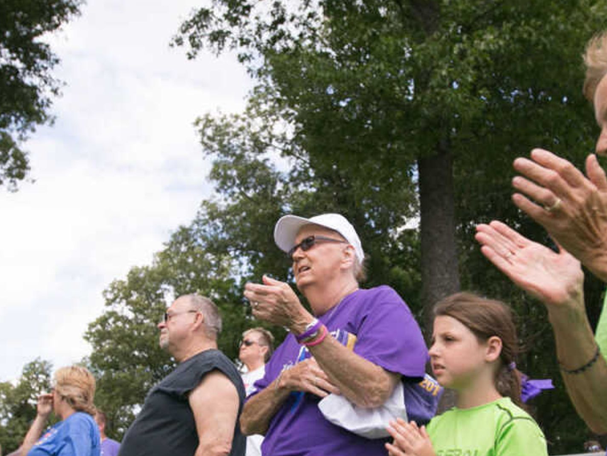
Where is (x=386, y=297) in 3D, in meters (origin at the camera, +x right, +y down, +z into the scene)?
(0.29, 0.24, 3.17)

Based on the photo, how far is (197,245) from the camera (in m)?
38.3

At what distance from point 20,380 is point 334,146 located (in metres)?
55.0

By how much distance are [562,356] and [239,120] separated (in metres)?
31.4

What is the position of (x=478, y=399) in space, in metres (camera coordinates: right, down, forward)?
(0.55, 0.54, 2.89)

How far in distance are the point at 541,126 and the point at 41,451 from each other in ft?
35.4

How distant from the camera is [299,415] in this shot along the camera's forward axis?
3.07m

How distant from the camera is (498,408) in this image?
280cm

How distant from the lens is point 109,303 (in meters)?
46.4

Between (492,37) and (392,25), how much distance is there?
1.86 m

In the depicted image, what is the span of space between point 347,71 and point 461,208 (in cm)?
1031

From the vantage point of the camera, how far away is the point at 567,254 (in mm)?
1933

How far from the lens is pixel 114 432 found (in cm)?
4948

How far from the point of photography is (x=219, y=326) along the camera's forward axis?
4327mm

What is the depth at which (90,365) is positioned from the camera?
1925 inches

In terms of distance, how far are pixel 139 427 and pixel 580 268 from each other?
8.61 ft

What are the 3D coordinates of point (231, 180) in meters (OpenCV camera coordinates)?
(-2.61, -1.65, 33.39)

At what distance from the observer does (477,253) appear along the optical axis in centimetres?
2391
